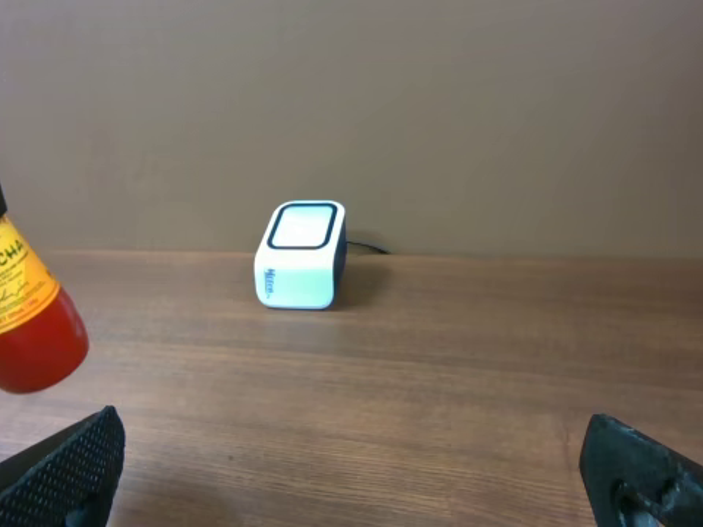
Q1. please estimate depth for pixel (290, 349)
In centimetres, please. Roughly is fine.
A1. about 46 centimetres

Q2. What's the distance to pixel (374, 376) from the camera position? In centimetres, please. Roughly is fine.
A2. about 41 centimetres

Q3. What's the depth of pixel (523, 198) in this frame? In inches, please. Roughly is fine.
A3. about 23 inches

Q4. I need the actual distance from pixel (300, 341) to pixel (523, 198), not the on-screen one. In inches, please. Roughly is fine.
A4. about 13 inches

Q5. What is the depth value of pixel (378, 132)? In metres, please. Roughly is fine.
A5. about 0.59 metres

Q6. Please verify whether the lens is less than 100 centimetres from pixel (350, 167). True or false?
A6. true

